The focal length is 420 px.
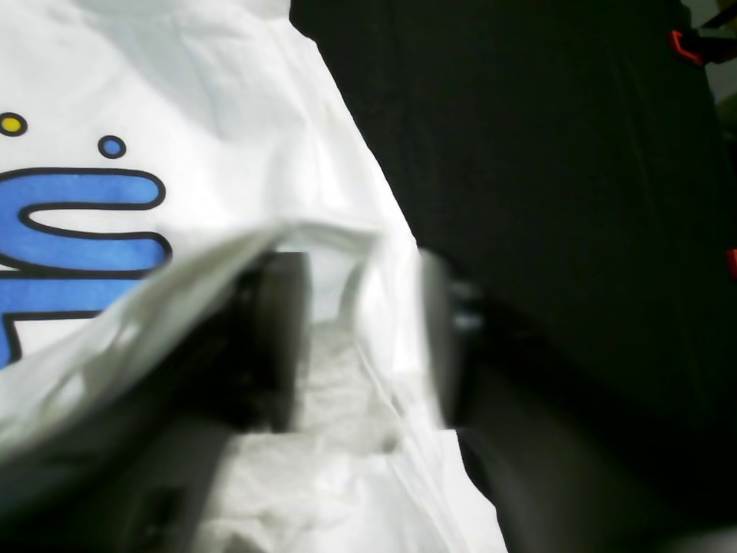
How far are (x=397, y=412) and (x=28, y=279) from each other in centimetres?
16.7

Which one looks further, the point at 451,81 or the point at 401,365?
the point at 451,81

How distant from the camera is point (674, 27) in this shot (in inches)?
20.33

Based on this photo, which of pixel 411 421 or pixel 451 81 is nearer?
pixel 411 421

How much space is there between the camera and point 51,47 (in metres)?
0.180

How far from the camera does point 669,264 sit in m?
0.373

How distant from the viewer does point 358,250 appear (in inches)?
8.11

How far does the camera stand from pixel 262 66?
0.217 meters

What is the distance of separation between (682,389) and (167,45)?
42.4 cm

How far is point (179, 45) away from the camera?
0.673 feet

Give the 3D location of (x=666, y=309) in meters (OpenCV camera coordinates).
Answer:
(0.249, 0.027, 0.355)

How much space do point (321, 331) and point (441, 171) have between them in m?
0.140

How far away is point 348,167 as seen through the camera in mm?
235

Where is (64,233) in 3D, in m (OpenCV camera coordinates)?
(-0.122, -0.017, 0.165)

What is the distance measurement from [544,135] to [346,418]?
0.908 ft

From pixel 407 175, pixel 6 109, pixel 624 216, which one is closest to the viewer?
pixel 6 109

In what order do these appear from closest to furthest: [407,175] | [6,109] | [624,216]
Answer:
[6,109] → [407,175] → [624,216]

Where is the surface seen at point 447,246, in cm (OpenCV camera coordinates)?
(4.9, -1.8, 26.2)

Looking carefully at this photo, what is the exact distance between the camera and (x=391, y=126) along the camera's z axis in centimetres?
26.6

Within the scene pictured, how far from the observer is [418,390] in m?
0.221

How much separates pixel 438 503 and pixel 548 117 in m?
0.305

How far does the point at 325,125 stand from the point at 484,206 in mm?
122
